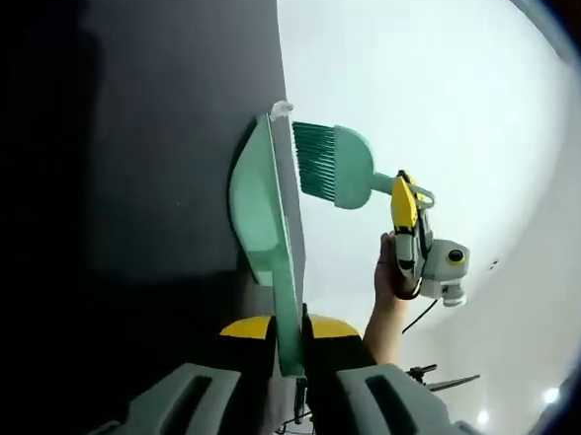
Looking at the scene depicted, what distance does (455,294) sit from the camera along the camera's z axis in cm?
19.9

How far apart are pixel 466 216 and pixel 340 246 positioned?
67.1cm

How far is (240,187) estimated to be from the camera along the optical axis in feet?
0.408

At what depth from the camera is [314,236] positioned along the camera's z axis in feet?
2.928

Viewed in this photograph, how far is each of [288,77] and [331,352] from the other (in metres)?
0.592

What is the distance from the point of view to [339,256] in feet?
3.237

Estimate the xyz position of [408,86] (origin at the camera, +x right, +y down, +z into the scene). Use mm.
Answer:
(342, -383, 446)

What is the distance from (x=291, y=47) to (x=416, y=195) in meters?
0.482

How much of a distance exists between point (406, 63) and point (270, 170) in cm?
59.3

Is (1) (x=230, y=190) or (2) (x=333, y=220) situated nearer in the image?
(1) (x=230, y=190)

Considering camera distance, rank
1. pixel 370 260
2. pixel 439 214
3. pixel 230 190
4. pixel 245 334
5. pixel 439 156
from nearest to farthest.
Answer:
1. pixel 245 334
2. pixel 230 190
3. pixel 439 156
4. pixel 439 214
5. pixel 370 260

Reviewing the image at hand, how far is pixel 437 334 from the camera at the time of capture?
5.879 ft

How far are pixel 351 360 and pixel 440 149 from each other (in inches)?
30.16

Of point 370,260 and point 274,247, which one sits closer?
point 274,247

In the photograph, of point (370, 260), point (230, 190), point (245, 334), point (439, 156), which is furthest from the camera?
point (370, 260)

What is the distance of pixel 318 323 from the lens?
10.4cm

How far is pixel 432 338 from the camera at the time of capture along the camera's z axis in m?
1.784

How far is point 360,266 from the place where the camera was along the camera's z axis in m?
1.039

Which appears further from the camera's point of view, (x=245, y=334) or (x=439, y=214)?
(x=439, y=214)

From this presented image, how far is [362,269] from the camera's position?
1.053 metres

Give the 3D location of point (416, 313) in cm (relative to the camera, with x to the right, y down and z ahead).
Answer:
(110.1, 82.4, 144.0)

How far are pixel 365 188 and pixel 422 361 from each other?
104.16 inches

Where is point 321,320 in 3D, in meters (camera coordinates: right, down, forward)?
(0.018, 0.058, 0.108)
